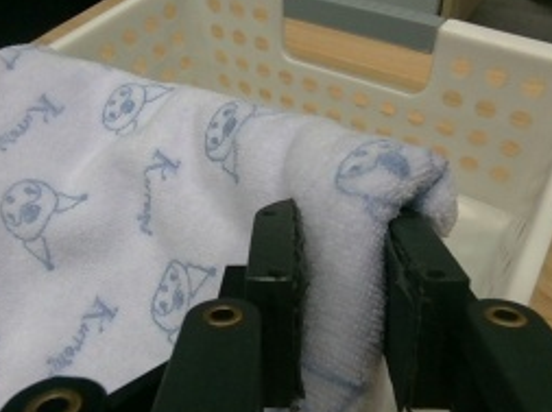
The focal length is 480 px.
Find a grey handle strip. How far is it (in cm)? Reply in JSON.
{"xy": [361, 16], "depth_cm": 21.3}
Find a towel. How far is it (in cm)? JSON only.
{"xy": [29, 234], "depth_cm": 14.3}
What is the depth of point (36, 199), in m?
0.15
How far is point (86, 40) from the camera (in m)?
0.22
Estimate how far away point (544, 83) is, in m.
0.18
